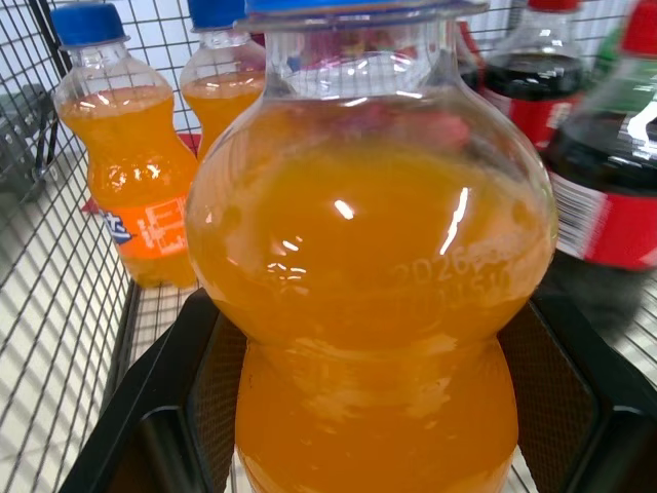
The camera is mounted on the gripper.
Along the camera's viewing axis, pixel <79, 91> is 204 millimetres out.
Pixel <195, 399> has a depth from the camera of 59 millimetres.
Measured from the camera, pixel <386, 363> is 63 millimetres away.
The depth of pixel <581, 151> is 163 millimetres.
Depth comparison of pixel <214, 59> and pixel <477, 315>: the farther is pixel <214, 59>.
Pixel <297, 421> is at a depth of 72 millimetres.
